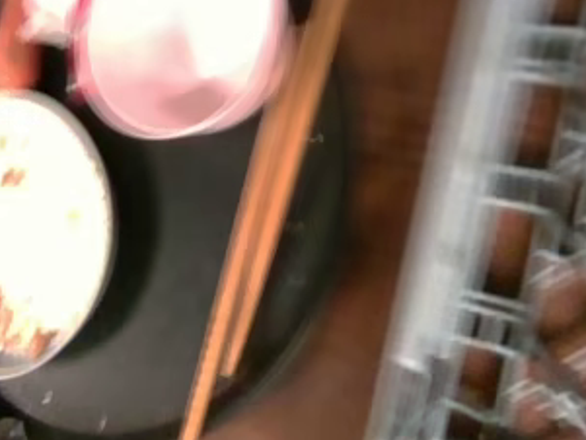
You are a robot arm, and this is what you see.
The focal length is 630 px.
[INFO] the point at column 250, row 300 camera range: 13.8 inches
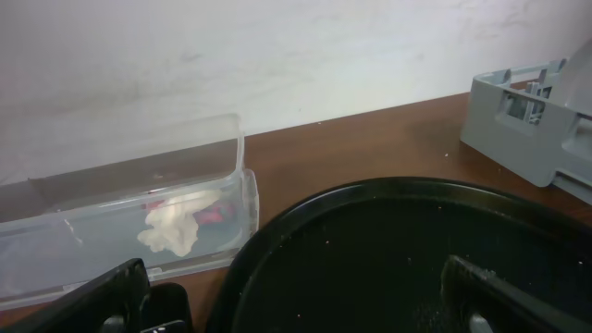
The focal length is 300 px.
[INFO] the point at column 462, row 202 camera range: 14.0 inches
